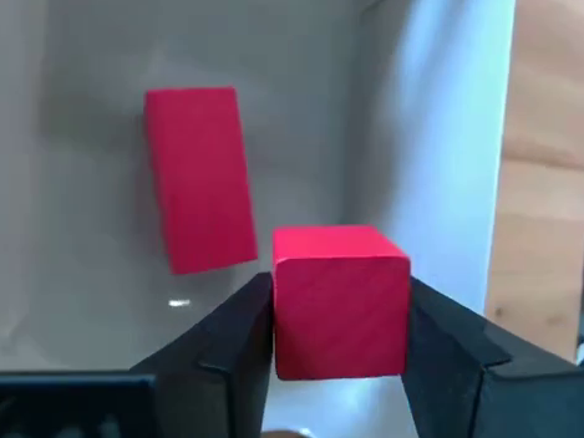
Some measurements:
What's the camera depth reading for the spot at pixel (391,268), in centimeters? approximately 8.6cm
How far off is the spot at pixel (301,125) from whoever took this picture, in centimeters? approximately 18.4cm
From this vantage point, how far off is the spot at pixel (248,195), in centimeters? approximately 14.3cm
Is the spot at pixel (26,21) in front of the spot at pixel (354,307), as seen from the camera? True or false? false
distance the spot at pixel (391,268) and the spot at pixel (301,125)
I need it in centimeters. approximately 11.3cm
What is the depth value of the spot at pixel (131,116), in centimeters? approximately 15.6cm
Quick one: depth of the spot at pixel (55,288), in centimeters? approximately 14.9cm
